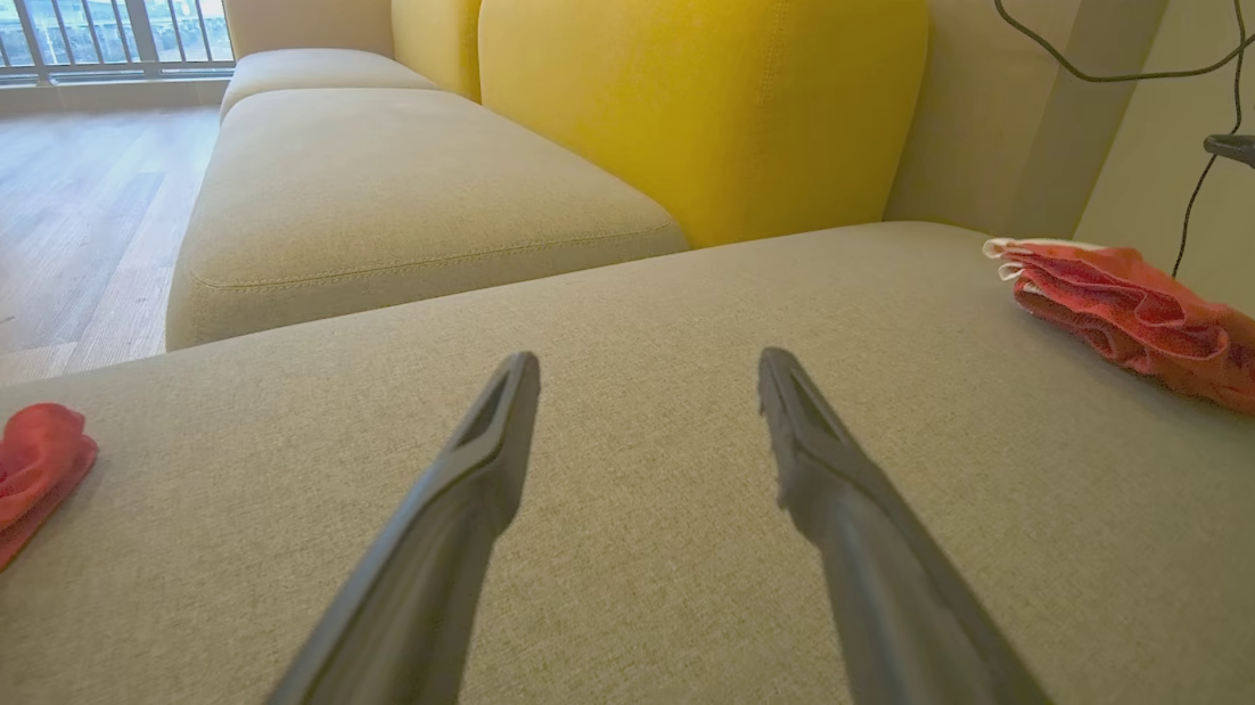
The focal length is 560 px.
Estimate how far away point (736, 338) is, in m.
0.353
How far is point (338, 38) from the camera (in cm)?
237.1
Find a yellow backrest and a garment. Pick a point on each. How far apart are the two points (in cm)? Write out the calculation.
Yellow backrest: at (707, 57), depth ~ 70.4 cm
Garment: at (1178, 338), depth ~ 31.4 cm
Gap in the image plane ~ 41.5 cm
Depth gap = 70.4 - 31.4 = 39.0 cm
Straight-line distance = sqrt(gap in the image plane**2 + depth gap**2) = sqrt(41.5**2 + 39.0**2) = 56.9 cm
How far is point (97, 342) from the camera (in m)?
1.000
